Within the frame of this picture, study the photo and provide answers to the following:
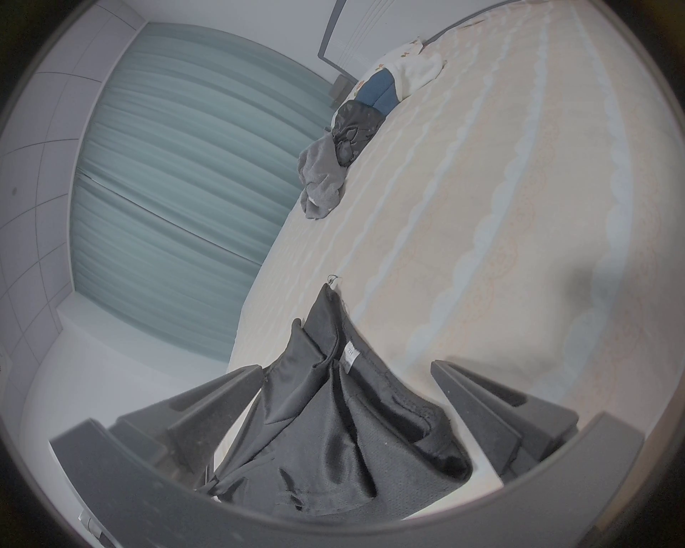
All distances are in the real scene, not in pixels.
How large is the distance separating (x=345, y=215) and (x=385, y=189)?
0.10 metres

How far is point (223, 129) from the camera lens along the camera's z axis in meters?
1.06

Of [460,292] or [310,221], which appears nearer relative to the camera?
[460,292]

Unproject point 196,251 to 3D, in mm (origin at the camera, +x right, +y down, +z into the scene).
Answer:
(-1350, -213, 1443)

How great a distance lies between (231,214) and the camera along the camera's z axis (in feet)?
4.61

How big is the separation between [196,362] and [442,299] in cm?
285.7

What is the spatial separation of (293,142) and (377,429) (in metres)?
1.71

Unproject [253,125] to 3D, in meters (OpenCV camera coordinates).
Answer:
(-0.694, -1.164, 1.122)

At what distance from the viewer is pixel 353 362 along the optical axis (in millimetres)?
153

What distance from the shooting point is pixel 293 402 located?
0.18 m

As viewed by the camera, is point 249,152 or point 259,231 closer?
point 249,152

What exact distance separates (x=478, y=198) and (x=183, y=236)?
6.548 ft

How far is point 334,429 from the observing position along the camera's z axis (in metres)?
0.12

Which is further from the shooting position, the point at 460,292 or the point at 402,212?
the point at 402,212

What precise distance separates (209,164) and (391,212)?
5.542 ft

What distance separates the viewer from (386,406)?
10.3cm

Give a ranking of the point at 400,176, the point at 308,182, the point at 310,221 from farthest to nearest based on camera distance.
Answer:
the point at 310,221
the point at 308,182
the point at 400,176

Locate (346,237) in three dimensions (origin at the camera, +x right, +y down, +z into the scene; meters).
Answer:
(0.008, -0.055, 0.274)

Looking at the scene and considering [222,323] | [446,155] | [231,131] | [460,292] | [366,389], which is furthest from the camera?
[222,323]

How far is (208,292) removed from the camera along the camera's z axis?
5.399 ft

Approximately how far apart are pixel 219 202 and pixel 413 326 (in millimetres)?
1740

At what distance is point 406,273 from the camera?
0.15 m

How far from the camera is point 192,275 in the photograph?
4.983ft
